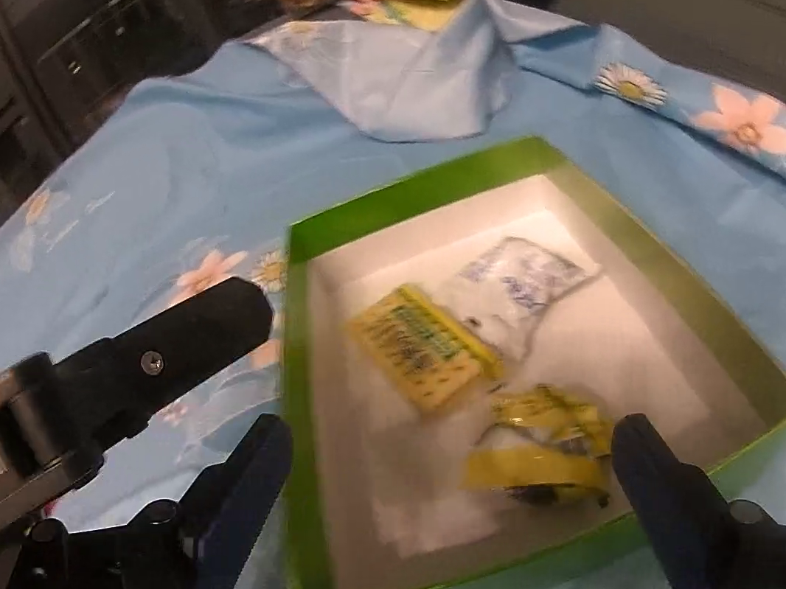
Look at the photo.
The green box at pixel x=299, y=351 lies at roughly 239 mm from the camera.
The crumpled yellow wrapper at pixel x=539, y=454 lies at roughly 171 mm from the camera.
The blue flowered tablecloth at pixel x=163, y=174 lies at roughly 556 mm from the camera.
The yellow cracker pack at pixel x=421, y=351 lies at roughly 267 mm from the camera.
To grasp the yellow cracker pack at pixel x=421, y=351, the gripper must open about 56 mm.
